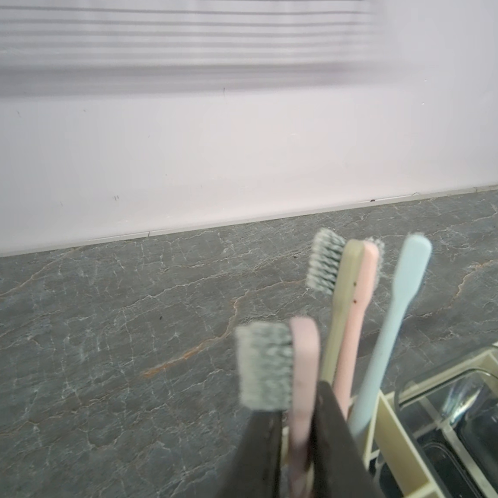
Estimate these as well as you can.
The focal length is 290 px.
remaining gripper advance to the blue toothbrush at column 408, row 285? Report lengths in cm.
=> 2.9 centimetres
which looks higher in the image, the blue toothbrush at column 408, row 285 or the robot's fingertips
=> The blue toothbrush at column 408, row 285
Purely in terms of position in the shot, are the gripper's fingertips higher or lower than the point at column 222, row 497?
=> Higher
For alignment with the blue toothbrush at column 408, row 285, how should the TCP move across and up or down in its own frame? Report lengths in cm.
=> Right by 4.5 centimetres, up by 2.2 centimetres
